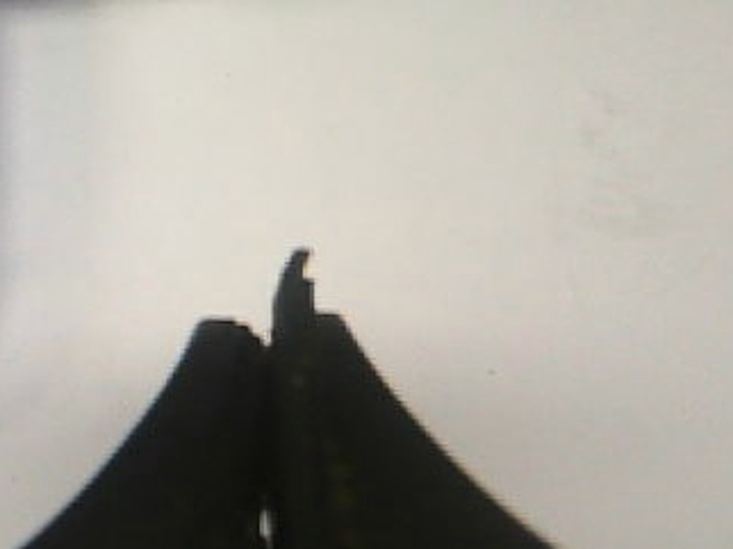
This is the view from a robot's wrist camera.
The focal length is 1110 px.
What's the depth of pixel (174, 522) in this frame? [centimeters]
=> 7.8
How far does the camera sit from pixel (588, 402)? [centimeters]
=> 28.0
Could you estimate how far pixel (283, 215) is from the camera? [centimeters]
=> 27.1
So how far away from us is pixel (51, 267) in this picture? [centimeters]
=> 26.1
